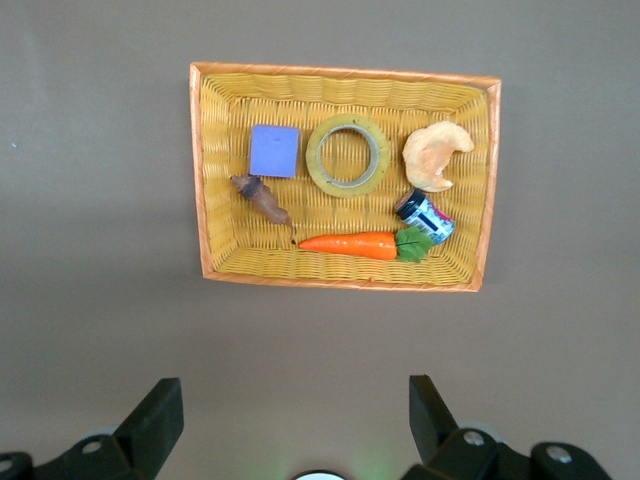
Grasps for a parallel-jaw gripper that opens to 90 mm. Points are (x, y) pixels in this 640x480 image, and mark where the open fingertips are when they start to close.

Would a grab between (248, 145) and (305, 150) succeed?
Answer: Yes

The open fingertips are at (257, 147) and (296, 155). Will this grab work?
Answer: No

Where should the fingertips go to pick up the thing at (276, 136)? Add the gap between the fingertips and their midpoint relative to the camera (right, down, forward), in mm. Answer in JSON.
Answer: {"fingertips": [[233, 166], [299, 179]], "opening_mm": 90, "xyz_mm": [-75, -93, 523]}

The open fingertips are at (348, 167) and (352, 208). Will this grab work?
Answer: Yes

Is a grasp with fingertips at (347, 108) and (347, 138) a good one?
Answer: Yes

